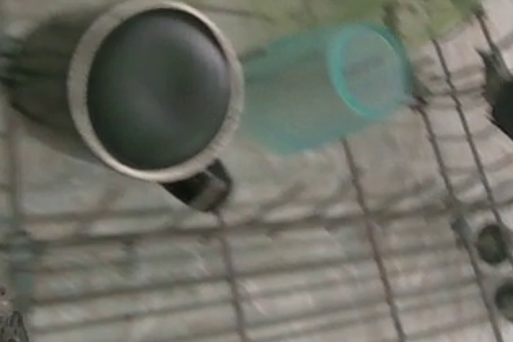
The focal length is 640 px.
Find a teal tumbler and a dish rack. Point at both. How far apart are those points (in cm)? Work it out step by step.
Teal tumbler: at (320, 87), depth ≈ 35.0 cm
Dish rack: at (326, 316), depth ≈ 41.8 cm
Difference in the image plane ≈ 14.6 cm
Depth difference = 41.8 - 35.0 = 6.8 cm
Total distance = √(difference in the image plane² + depth difference²) = √(14.6² + 6.8²) = 16.1 cm
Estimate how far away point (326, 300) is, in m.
0.42
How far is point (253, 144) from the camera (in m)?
0.45
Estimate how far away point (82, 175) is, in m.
0.37
